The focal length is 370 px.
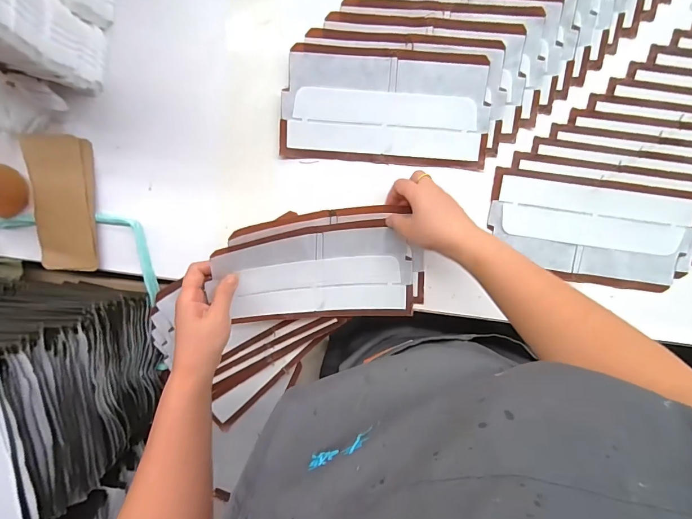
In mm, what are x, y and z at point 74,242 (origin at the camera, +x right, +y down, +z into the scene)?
(-342, -21, 489)

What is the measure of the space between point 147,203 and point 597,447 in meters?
0.51

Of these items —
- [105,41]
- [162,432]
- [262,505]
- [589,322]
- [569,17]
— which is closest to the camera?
[262,505]

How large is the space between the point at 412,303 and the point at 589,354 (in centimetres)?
22.3

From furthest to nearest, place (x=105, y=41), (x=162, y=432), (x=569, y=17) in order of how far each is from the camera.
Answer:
1. (x=105, y=41)
2. (x=569, y=17)
3. (x=162, y=432)

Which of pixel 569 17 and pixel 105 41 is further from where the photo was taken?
pixel 105 41

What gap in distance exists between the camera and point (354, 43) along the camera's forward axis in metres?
0.42

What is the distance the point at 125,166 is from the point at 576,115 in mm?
556

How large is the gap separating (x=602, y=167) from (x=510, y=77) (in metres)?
0.15

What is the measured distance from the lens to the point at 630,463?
0.483 ft

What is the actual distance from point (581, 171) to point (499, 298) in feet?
0.73

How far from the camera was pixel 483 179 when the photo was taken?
1.446 ft

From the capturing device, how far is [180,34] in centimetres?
44.9

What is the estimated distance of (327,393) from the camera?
0.800 ft

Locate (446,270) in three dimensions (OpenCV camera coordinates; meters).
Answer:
(0.131, 0.014, 0.460)

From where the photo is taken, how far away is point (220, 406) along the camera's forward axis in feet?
1.67

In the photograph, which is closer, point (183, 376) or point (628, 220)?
point (183, 376)

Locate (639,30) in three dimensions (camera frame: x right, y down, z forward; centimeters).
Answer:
(33.9, -26.3, 40.1)

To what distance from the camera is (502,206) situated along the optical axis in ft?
1.45

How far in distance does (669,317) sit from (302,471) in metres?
0.62

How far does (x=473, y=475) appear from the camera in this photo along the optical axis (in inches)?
5.94

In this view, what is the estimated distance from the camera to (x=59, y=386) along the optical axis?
37.5 cm
